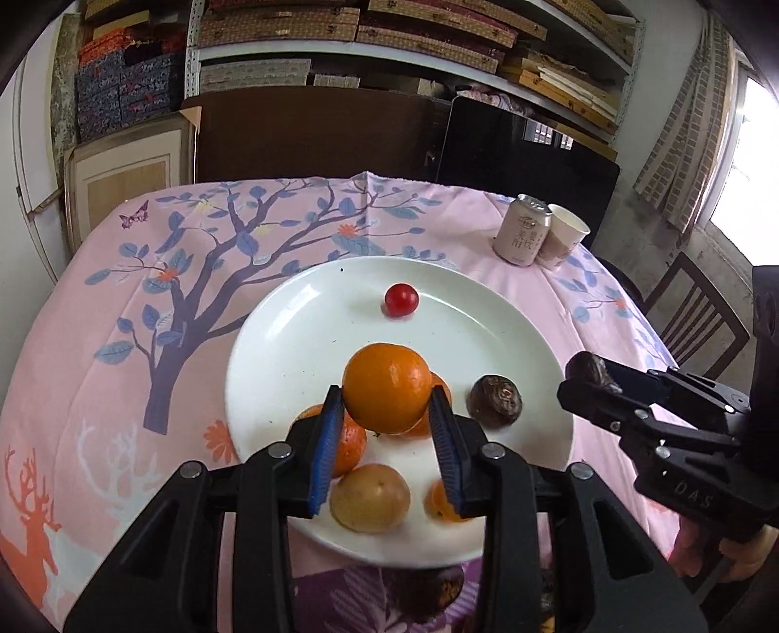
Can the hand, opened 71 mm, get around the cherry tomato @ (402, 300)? yes
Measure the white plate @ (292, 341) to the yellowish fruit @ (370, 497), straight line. 135 mm
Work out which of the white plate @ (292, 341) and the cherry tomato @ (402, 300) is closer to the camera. the white plate
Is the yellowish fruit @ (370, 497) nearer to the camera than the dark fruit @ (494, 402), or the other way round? the yellowish fruit
